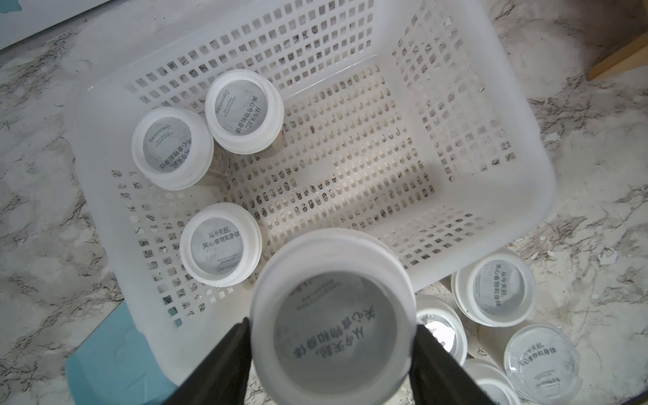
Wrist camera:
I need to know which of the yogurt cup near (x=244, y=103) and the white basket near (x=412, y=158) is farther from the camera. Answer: It's the white basket.
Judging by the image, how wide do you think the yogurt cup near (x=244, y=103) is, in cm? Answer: Around 7.0 cm across.
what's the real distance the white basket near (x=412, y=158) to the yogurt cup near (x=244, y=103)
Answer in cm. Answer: About 20.0 cm, straight-line.
